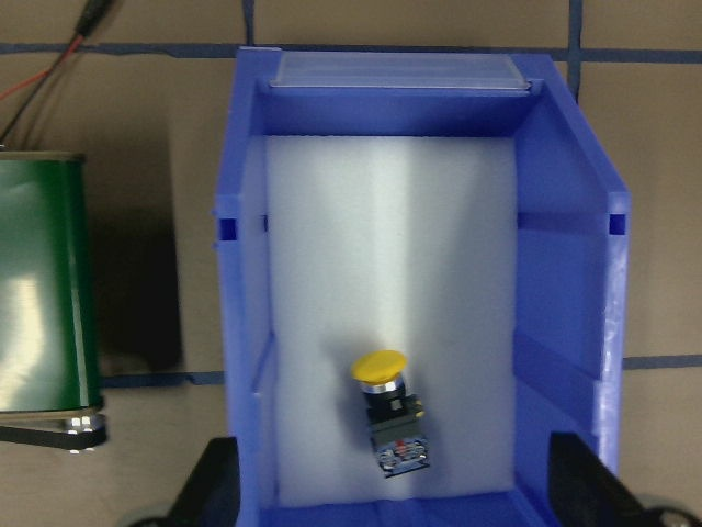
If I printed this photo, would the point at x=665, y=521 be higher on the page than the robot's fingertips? no
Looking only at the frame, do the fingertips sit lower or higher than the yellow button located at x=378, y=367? lower
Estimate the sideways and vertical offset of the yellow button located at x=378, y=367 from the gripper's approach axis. 0.5 cm to the right and 3.0 cm down
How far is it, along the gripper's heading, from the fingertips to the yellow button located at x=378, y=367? about 17.5 cm
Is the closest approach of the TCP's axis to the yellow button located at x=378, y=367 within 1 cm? no
